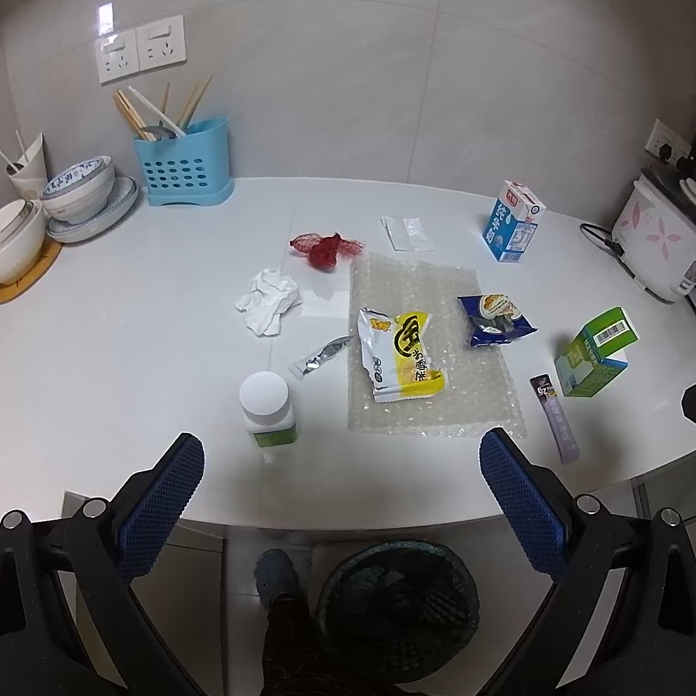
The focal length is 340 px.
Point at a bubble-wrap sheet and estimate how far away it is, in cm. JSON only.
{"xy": [433, 399], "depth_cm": 32.0}
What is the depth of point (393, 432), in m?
0.302
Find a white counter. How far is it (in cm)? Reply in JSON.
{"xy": [93, 367], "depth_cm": 31.4}
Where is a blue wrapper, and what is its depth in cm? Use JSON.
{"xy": [493, 319], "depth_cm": 34.3}
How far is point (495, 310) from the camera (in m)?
0.356
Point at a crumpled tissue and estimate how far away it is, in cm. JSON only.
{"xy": [269, 299], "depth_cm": 35.2}
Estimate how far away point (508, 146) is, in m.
0.491
